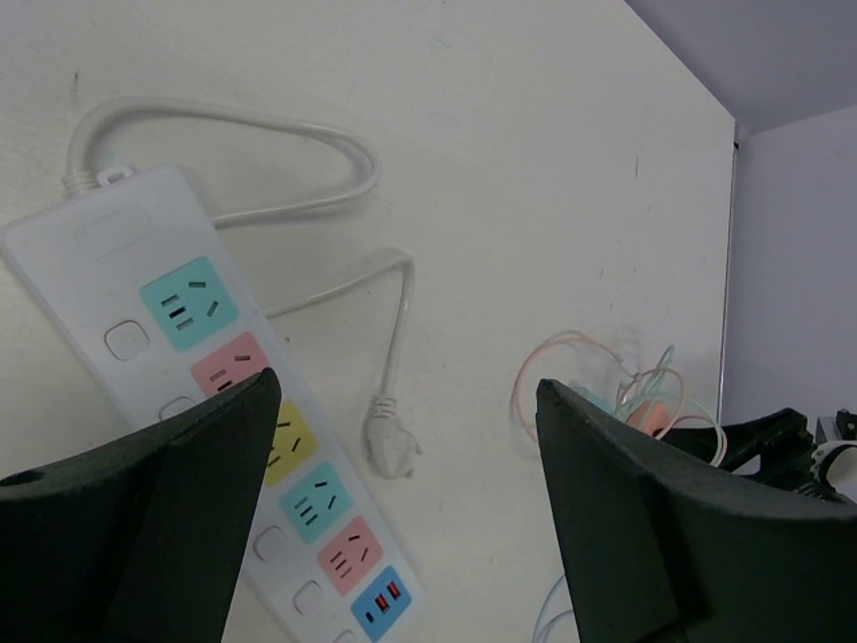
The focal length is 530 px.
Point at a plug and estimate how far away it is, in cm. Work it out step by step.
Position in the image: (394, 448)
Opposite edges: (371, 407), (408, 477)
Span in the image = √((408 - 371)² + (477 - 407)²) = 79 px
Actual span ≈ 5.0 cm
Distance = focal length × actual span / span in the image = 530 × 5.0 / 79 = 33.5 cm
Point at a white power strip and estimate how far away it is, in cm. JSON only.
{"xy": [126, 264], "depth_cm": 22.5}
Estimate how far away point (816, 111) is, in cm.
70.3
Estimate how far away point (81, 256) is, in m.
0.21
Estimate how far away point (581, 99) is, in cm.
49.6
